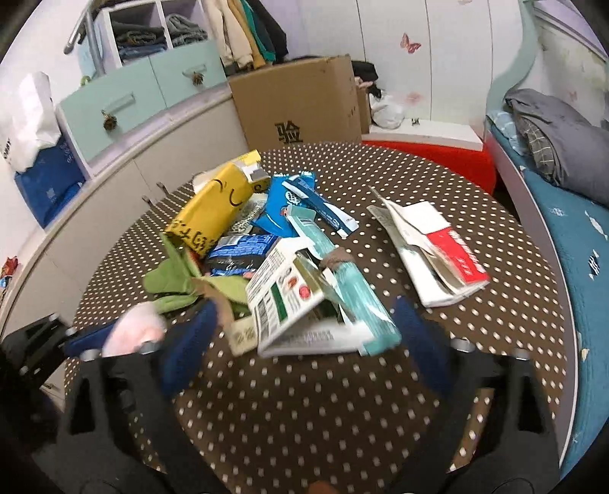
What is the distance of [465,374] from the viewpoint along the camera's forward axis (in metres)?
0.053

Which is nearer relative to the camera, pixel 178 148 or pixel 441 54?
pixel 178 148

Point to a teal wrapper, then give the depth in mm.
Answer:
[357,293], 155 mm

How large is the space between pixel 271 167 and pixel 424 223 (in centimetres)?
23.9

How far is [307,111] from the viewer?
2.585 feet

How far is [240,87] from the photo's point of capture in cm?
78.2

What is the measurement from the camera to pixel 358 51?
105.5cm

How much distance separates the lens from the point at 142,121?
60.0 centimetres

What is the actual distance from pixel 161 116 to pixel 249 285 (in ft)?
2.804

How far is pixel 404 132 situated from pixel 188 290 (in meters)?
1.251

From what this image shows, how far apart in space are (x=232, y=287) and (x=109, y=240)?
1.986ft

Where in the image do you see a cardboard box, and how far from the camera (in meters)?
[300,103], 0.767 meters

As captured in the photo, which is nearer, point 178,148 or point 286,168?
point 286,168

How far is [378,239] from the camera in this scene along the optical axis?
201 millimetres

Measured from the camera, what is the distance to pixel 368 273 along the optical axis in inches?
7.03

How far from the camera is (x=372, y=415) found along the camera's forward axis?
10.3cm

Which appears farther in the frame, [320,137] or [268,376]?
[320,137]

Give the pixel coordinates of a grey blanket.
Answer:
(555, 141)

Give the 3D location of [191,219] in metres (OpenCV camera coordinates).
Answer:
(-0.101, -0.013, 0.189)

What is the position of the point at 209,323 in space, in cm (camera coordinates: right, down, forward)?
(-4.3, 4.0, 9.3)
